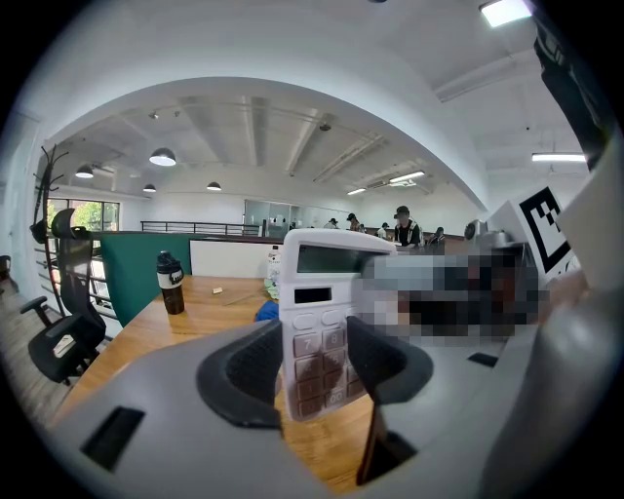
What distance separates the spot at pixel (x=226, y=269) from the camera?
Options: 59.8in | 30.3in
30.3in

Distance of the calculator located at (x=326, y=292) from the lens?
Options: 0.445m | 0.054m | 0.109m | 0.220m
0.109m

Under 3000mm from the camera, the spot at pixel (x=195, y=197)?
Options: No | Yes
No

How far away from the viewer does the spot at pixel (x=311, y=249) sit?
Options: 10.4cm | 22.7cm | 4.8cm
10.4cm

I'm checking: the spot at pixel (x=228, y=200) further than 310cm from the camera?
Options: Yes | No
Yes

